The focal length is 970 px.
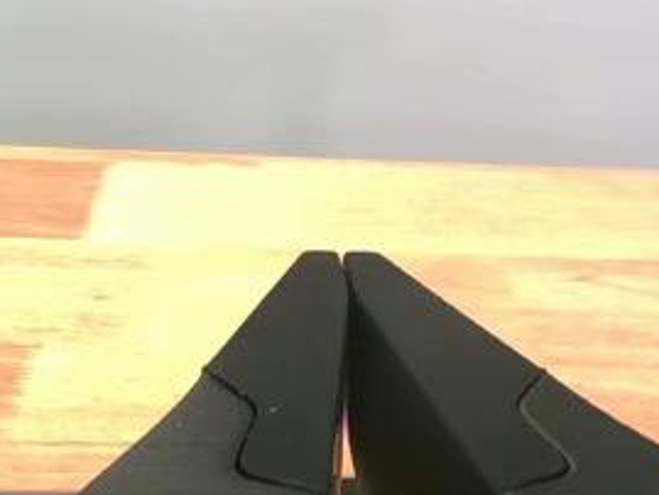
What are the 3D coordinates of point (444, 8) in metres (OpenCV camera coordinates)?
(0.120, -0.250, 0.999)

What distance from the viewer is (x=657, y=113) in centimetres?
106.6

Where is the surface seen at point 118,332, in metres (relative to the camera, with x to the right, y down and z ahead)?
(-0.086, 0.034, 0.398)

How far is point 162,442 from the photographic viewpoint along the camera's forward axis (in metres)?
0.065

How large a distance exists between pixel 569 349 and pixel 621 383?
2.5 cm

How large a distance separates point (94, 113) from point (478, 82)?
16.74 inches

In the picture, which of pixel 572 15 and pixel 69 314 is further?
pixel 572 15

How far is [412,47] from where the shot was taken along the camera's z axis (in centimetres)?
102.3

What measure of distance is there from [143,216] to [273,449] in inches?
16.45

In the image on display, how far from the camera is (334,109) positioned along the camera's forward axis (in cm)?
106.1

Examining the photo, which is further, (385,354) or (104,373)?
(104,373)

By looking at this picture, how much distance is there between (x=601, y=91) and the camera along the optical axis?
105.1cm

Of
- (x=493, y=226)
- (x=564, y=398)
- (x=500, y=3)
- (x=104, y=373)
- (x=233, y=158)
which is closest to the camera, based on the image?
(x=564, y=398)

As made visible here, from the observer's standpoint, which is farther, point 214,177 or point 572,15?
point 572,15

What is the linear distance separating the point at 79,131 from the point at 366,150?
1.062 feet

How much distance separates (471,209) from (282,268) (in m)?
0.110

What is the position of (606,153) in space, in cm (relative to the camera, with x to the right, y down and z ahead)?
(30.6, -10.7, 109.1)

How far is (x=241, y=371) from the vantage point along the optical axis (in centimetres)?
7.6

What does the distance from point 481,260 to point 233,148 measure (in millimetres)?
664

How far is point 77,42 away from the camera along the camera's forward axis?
1013 millimetres

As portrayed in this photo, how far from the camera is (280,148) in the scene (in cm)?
108.5

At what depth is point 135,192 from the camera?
0.490 meters

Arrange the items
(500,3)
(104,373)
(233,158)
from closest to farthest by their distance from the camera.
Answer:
(104,373) → (233,158) → (500,3)
